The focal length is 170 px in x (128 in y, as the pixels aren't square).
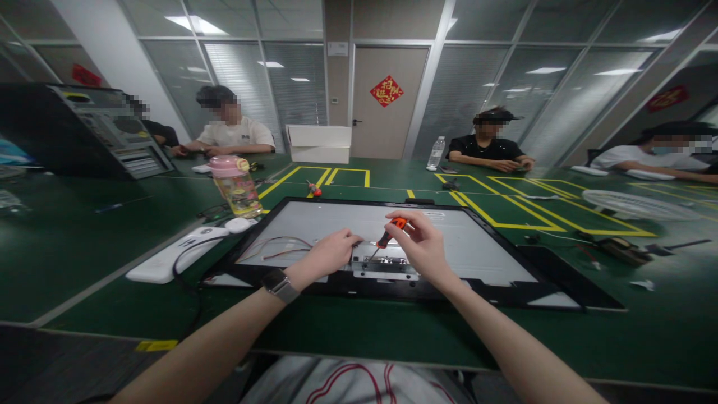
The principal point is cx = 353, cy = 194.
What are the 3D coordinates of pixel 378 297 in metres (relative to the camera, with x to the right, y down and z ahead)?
(0.040, 0.218, 0.276)

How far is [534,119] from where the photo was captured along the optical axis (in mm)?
2958

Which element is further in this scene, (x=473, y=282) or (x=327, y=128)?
(x=327, y=128)

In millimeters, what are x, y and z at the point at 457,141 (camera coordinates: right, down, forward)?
(869, -595, 1442)

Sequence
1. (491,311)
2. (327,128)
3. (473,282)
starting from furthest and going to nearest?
(327,128), (473,282), (491,311)

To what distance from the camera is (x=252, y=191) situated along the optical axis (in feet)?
1.486

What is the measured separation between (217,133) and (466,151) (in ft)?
6.930

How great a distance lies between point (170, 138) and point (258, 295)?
236.1cm

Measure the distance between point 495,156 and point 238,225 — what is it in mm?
1821

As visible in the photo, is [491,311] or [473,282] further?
[473,282]

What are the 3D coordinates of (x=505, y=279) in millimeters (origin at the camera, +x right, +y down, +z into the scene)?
(280, 206, 318)

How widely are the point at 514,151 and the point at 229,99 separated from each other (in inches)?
91.64

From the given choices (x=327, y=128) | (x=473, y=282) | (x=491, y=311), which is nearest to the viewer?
(x=491, y=311)

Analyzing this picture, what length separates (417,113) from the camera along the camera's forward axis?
2696 mm

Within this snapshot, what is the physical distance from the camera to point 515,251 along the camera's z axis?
1.278 ft

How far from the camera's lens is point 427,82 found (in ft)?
7.780

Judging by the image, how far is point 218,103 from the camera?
129.3cm

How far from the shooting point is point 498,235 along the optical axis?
0.444 m

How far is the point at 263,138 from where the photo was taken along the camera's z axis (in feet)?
4.555

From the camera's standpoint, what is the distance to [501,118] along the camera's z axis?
1.215 meters

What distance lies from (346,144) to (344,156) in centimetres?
8.7

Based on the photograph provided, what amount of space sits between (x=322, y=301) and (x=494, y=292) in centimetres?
28.6
